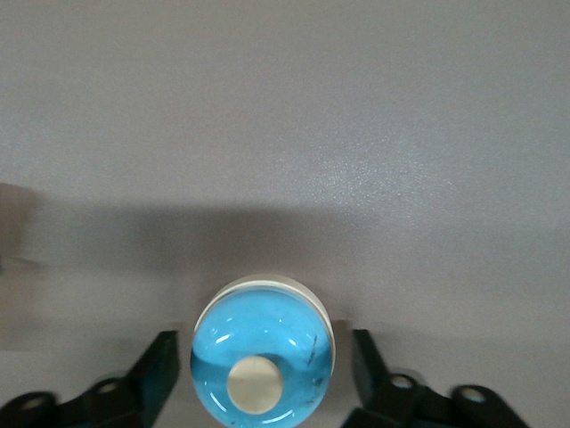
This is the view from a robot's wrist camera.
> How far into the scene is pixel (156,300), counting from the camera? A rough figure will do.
The distance between the lens and pixel (156,300) is 0.16 metres.
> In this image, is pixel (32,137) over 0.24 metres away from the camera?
No
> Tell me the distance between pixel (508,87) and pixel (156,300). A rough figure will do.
The straight-line distance between pixel (508,87) and pixel (156,300) is 0.19 metres.
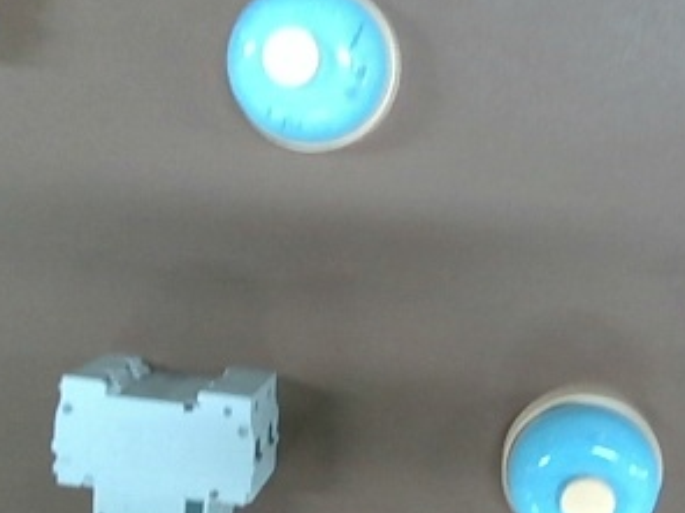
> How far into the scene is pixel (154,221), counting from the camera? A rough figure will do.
The distance between the lens and pixel (154,221) is 0.38 metres.
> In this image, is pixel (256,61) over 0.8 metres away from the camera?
No
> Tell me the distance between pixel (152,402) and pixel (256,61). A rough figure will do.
The straight-line distance between pixel (152,402) and pixel (256,61) is 0.13 metres.
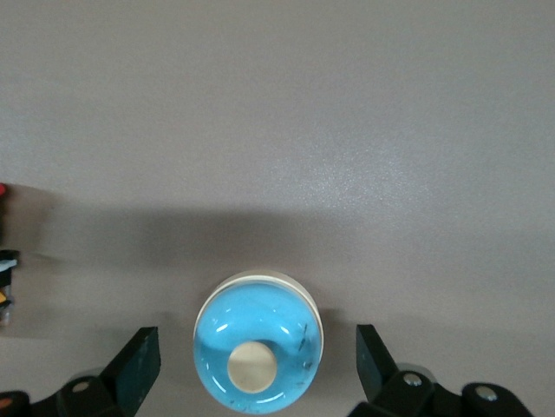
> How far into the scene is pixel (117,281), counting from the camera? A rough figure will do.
The distance between the lens and pixel (117,281) is 0.17 metres.
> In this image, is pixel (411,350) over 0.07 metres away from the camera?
Yes
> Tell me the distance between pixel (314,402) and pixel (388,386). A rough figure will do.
The straight-line distance between pixel (314,402) and pixel (388,386) is 0.09 metres.
